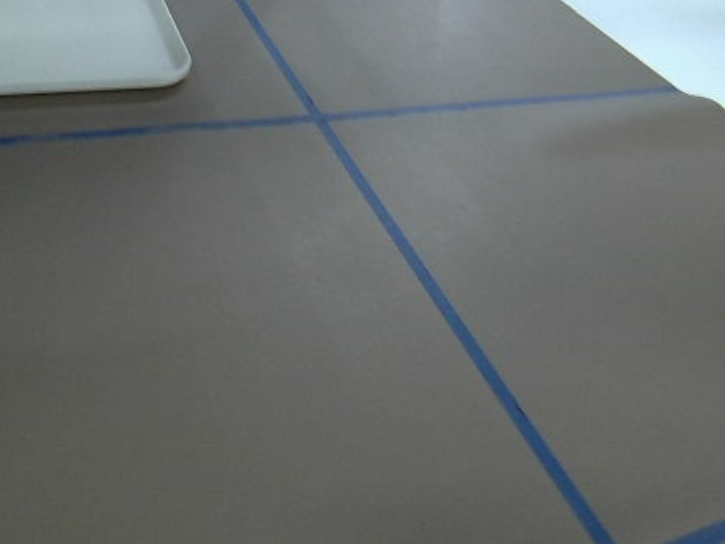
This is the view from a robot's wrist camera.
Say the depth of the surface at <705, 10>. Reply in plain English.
The surface at <705, 10> sits 1.284 m from the camera.
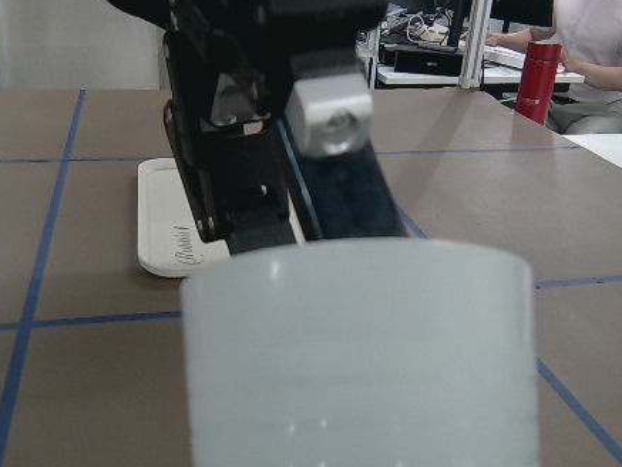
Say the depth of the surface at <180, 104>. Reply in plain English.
The surface at <180, 104> sits 0.268 m from the camera.
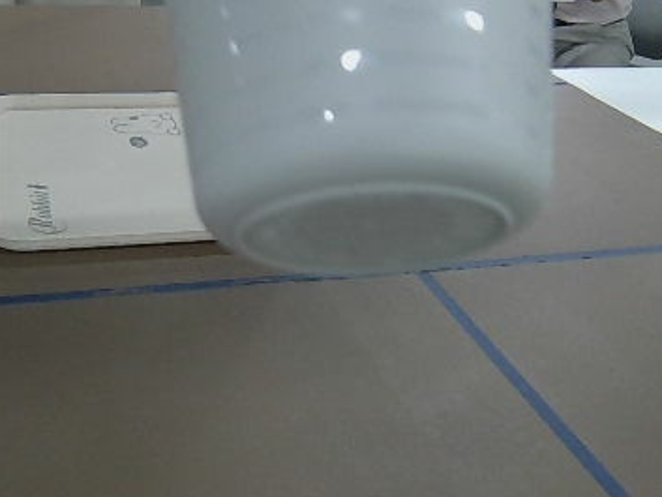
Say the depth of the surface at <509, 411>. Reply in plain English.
The surface at <509, 411> sits 0.505 m from the camera.
